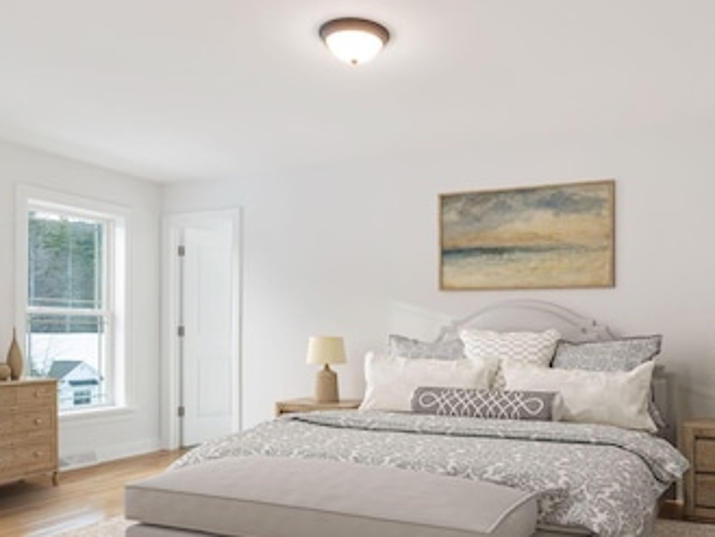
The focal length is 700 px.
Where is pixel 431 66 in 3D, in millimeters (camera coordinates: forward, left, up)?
(3546, -380, 993)

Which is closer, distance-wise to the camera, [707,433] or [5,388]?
[707,433]

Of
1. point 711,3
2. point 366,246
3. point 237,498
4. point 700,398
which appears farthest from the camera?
point 366,246

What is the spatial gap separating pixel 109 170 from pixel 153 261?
84cm

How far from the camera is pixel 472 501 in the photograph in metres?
2.12

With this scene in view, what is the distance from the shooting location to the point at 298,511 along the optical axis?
2166mm

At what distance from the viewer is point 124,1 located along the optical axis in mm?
2980

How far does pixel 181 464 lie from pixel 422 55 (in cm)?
216

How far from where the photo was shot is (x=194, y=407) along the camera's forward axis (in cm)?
634

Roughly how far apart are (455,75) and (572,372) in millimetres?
1689

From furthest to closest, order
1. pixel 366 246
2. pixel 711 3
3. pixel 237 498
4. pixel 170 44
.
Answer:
pixel 366 246, pixel 170 44, pixel 711 3, pixel 237 498

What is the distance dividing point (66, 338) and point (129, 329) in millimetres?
499

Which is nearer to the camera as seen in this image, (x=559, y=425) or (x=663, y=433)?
(x=559, y=425)

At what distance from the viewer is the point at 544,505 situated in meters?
2.31

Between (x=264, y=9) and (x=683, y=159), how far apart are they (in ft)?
8.98

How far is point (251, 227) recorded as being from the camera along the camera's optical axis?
19.3ft

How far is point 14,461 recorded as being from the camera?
4.62m

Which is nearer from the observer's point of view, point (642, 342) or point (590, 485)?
point (590, 485)

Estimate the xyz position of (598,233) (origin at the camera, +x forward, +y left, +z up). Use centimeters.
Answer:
(447, -158, 22)

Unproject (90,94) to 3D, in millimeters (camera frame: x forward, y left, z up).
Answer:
(4130, 1452, 942)

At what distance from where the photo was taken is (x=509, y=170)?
4823mm

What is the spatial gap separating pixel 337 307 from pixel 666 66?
291cm

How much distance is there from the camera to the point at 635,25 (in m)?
2.98
